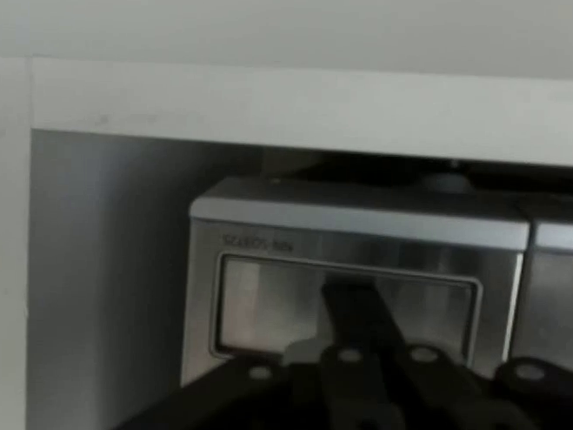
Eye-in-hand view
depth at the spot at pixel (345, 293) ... 6.2 in
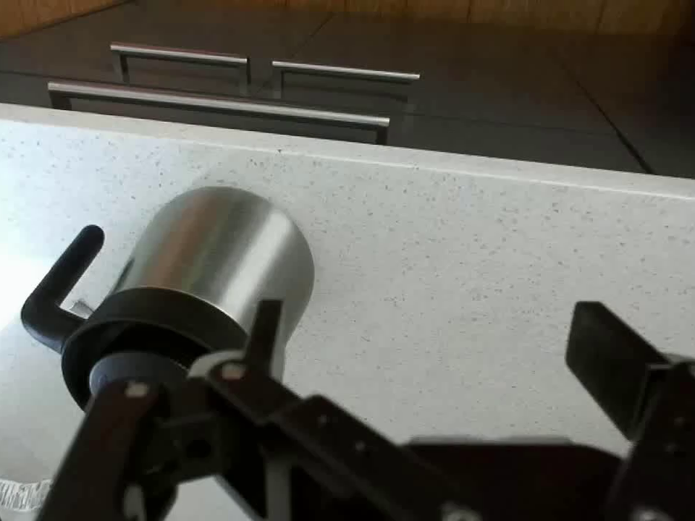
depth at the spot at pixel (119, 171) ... 16.1 in
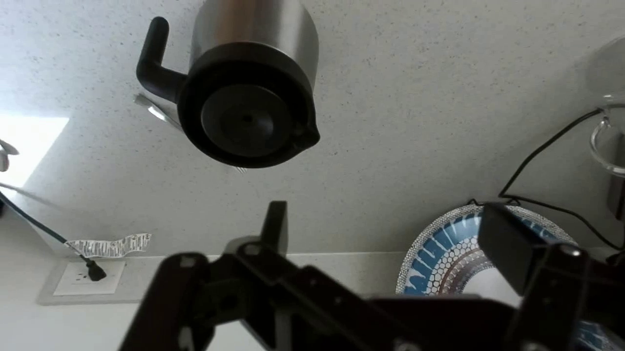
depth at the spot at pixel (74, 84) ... 17.3 in
